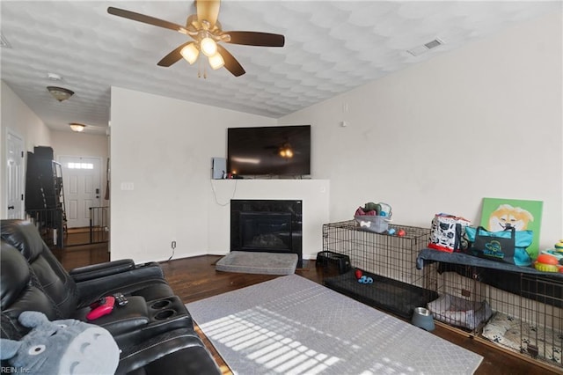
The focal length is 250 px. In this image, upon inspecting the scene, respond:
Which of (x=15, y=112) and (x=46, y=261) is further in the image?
(x=15, y=112)

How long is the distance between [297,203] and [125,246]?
2.63 meters

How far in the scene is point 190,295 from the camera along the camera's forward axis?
9.04 ft

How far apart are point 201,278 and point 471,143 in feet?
11.3

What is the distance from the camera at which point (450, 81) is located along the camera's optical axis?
2.64 m

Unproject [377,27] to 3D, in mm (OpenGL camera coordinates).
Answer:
(864, 1432, -2240)

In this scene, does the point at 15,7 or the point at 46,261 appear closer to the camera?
the point at 46,261

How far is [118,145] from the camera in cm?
358

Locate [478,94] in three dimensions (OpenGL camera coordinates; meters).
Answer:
(1.92, 0.91, -2.45)

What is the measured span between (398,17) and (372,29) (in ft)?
0.74

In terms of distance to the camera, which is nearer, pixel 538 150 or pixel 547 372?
pixel 547 372

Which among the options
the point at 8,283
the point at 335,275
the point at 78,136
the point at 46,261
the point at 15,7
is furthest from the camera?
the point at 78,136

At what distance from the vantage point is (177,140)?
13.3 ft

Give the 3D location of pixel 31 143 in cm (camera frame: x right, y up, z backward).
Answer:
(-476, 84, -475)

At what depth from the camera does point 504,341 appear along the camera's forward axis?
190cm

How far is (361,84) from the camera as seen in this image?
3490 mm

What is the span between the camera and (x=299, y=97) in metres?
3.97

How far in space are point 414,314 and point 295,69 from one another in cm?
287

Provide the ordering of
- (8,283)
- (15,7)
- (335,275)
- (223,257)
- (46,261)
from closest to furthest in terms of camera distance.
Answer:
(8,283) → (46,261) → (15,7) → (335,275) → (223,257)

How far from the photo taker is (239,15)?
2.05 m

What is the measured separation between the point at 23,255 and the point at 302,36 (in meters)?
2.62

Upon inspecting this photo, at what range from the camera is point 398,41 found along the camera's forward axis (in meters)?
2.45

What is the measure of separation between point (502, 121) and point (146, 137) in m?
4.35
